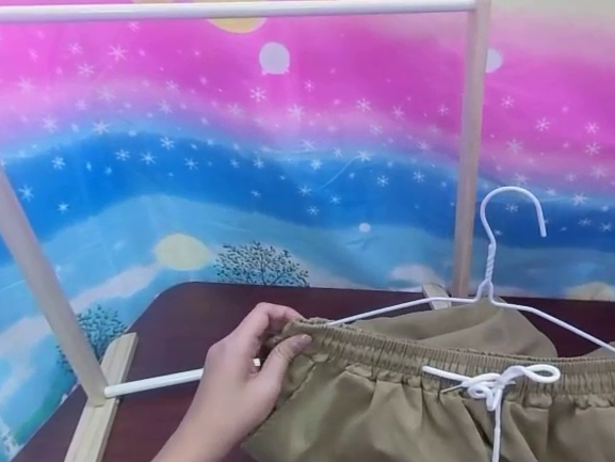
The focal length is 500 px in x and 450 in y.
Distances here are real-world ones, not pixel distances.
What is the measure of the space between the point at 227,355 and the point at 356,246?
326 millimetres

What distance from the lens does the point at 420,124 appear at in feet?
1.926

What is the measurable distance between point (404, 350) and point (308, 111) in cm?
34.2

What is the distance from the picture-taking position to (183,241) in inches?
30.69

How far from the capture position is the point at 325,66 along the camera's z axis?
600mm

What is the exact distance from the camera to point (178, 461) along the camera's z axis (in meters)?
0.379

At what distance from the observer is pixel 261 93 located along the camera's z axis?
584mm

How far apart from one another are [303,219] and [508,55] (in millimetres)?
347

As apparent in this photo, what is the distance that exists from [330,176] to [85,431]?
0.401 metres

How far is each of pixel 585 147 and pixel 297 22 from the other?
0.359 metres

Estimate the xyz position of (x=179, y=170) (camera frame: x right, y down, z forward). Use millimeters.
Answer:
(-166, -91, 712)

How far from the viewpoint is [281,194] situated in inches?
26.35

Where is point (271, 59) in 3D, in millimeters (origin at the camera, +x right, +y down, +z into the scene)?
(-39, -213, 572)

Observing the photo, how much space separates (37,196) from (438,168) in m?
0.443

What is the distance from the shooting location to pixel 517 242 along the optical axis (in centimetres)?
61.7

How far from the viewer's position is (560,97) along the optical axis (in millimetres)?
478

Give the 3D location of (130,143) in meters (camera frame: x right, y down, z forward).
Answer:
(-0.219, -0.124, 0.692)

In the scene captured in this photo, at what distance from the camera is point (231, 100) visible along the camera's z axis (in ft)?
1.962
